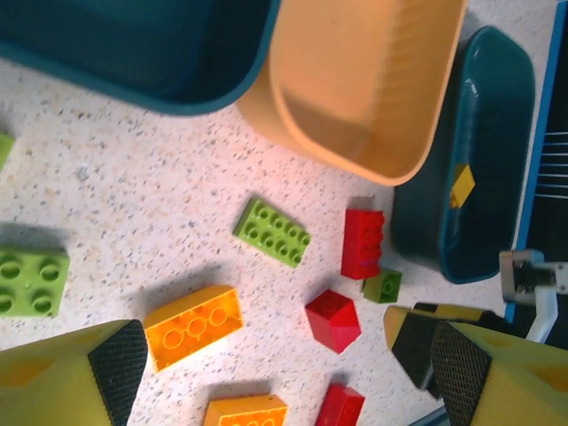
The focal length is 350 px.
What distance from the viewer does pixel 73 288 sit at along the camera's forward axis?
198 mm

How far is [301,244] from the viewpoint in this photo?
27.9 centimetres

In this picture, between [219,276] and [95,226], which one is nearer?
[95,226]

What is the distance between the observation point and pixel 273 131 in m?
0.222

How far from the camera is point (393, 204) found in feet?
1.188

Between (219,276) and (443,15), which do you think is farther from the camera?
(443,15)

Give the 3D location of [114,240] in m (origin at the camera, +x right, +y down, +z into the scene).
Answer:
(-0.103, 0.017, 0.208)

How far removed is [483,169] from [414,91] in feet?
0.607

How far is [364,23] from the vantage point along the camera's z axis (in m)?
0.302

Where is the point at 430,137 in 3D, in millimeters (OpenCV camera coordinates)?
(117, -60, 275)

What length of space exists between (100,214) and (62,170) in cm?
3.1

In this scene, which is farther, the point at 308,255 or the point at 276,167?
the point at 308,255

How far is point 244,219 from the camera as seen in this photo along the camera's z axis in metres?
0.252

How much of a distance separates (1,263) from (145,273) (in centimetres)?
7.6

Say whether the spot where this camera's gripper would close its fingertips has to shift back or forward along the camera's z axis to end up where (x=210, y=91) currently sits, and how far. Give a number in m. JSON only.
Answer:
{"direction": "forward", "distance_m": 0.089}

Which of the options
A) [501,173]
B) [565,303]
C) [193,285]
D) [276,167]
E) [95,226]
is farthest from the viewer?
[565,303]

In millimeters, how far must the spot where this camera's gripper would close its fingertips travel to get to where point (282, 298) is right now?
202

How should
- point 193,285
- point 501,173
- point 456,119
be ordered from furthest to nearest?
point 501,173 > point 456,119 > point 193,285

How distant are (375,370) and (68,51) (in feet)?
1.304

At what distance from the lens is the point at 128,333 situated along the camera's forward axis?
0.083m

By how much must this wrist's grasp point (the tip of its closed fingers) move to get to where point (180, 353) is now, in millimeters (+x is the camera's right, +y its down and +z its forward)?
(-67, 56, 127)

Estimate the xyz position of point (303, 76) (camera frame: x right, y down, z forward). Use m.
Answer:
(0.015, -0.106, 0.270)

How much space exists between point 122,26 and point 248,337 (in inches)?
9.07

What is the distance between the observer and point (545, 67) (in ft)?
1.828

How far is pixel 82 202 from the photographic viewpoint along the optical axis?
0.195m

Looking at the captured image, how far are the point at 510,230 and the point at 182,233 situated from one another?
1.189 feet

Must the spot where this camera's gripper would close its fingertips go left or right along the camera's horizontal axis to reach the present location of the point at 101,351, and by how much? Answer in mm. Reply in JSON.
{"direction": "left", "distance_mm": 40}
